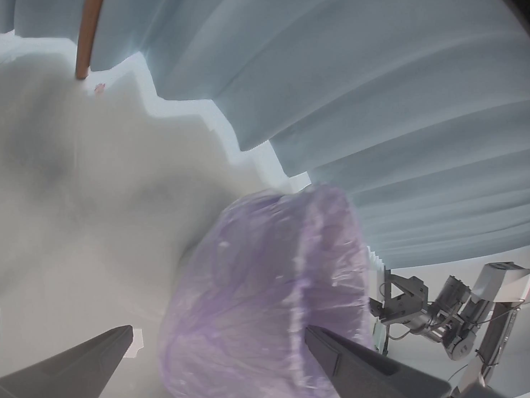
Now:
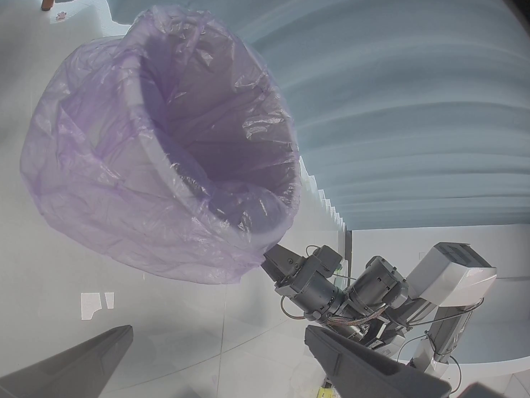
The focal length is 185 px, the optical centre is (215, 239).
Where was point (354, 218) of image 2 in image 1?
[395, 259]
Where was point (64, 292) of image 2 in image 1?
[136, 391]
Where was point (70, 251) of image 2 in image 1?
[141, 357]
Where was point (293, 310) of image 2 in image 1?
hidden
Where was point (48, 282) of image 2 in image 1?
[122, 384]
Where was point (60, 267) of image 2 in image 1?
[132, 371]
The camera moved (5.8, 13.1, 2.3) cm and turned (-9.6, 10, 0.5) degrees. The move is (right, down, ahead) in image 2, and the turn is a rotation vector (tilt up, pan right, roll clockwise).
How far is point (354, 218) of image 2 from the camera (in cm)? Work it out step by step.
Same point in image 1: (395, 259)
Lens distortion: too large to triangulate
Depth ~ 151.1 cm
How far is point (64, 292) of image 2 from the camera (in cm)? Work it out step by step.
Same point in image 1: (136, 391)
Lens distortion: too large to triangulate
Depth ~ 22.8 cm
